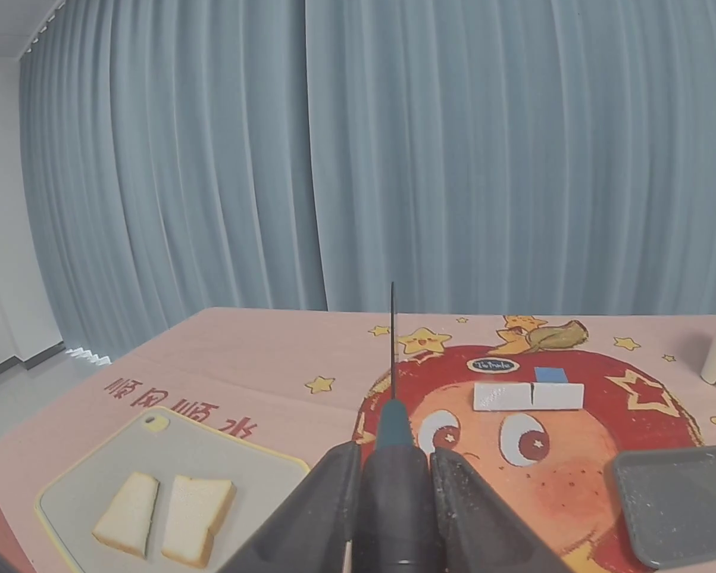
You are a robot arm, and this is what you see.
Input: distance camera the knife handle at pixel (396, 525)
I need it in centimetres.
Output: about 6.3 centimetres
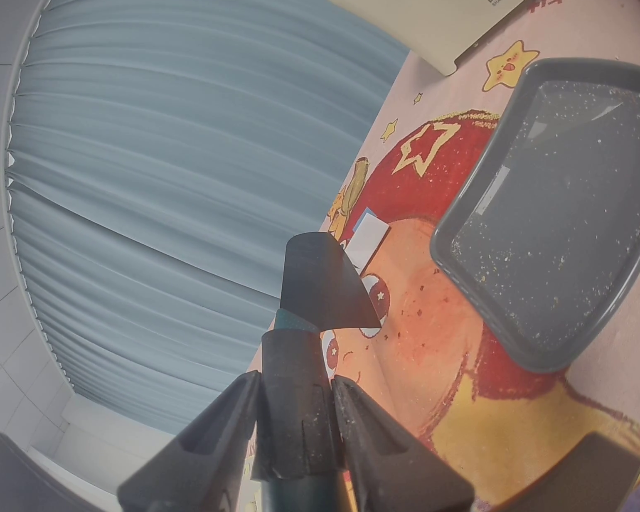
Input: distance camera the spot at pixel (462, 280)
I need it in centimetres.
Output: about 10.8 centimetres
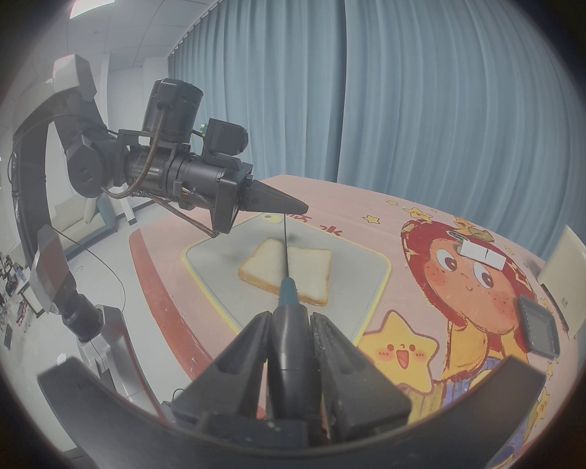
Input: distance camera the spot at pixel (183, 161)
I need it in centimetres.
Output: about 12.8 centimetres
